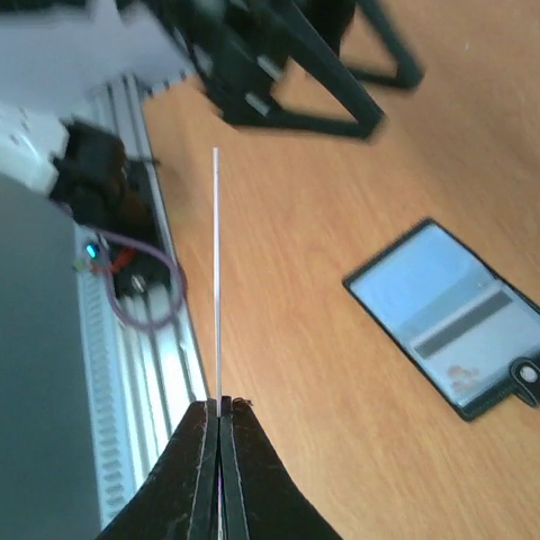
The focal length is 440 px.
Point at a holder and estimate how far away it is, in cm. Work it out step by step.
Position in the image: (461, 320)
Opposite edges: (415, 366), (508, 282)
Apparent size = sqrt((508 - 415)^2 + (366 - 282)^2) = 125 px
Actual size ≈ 10.3 cm
Distance from the camera = focal length * actual size / apparent size = 440 * 10.3 / 125 = 36.3 cm
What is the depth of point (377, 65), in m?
0.526
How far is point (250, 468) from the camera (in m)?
0.065
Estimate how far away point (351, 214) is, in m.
0.452
